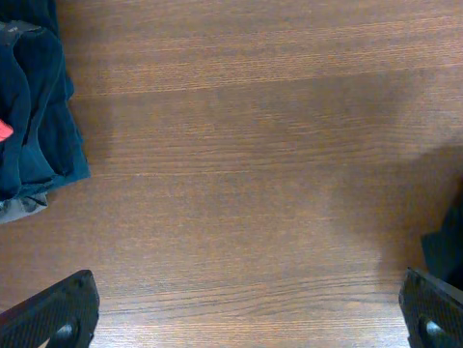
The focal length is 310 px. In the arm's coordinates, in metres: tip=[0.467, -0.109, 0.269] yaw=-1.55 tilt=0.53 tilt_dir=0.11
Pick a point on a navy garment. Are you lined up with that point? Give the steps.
Navy garment: pixel (33, 163)
Going straight down, the gripper lands at: (263, 219)
Offset right in the picture ≈ -0.240 m
Offset up in the picture ≈ 0.059 m
Picture right, in the arm's axes = (cos(yaw), sin(yaw)) = (cos(-1.55), sin(-1.55)) = (0.021, -1.000)
Picture up, in the arm's axes = (-sin(yaw), cos(yaw)) = (1.000, 0.021)
Move = offset right * picture right + offset up * picture up = -0.240 * (0.021, -1.000) + 0.059 * (1.000, 0.021) = (0.054, 0.241) m
Target = tip + move = (0.467, -0.109) + (0.054, 0.241) = (0.521, 0.132) m
Length of the move = sqrt(0.054^2 + 0.241^2) = 0.247 m
Lined up (within 0.02 m)? 0.247 >= 0.02, so no
